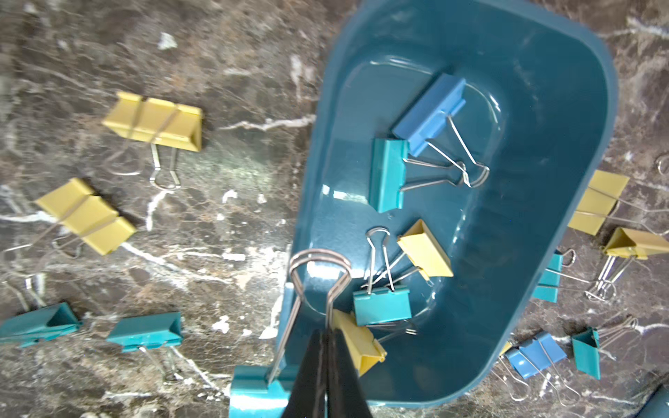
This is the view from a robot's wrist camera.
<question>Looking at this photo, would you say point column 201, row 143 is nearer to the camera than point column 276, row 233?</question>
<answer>Yes</answer>
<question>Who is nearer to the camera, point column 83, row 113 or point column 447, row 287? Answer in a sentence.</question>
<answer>Of point column 83, row 113 and point column 447, row 287, the one in front from the camera's view is point column 83, row 113.</answer>
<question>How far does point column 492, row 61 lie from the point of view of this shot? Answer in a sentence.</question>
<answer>The camera is separated from point column 492, row 61 by 0.148 metres.</answer>
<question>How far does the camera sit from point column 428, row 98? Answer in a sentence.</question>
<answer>Along the camera's viewing axis, point column 428, row 98 is 0.167 metres out.</answer>
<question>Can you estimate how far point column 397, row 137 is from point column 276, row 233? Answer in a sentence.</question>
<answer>Taking depth into account, point column 276, row 233 and point column 397, row 137 are 0.121 metres apart.</answer>
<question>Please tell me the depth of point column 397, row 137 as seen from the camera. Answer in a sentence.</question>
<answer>In camera coordinates, point column 397, row 137 has a depth of 0.176 metres.</answer>
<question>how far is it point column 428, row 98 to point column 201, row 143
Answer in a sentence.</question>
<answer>The actual distance between point column 428, row 98 and point column 201, row 143 is close to 0.167 metres.</answer>
